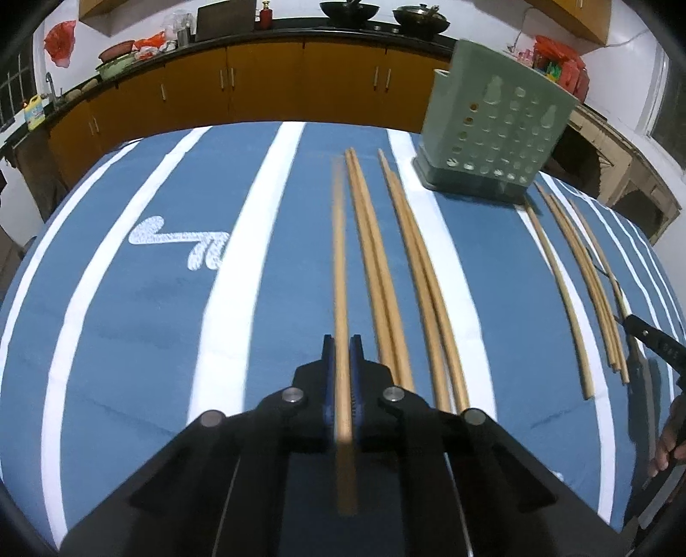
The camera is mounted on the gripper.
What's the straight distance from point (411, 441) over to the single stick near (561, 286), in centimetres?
Approx. 20.8 centimetres
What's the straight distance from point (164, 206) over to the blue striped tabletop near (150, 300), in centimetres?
Approx. 9.9 centimetres
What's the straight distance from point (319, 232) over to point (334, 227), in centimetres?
Approx. 1.1 centimetres
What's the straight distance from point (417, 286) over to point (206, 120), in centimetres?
Approx. 153.4 centimetres
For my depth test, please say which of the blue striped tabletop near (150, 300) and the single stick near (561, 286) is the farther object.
The single stick
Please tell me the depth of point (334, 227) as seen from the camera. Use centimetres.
Approx. 18.3 centimetres
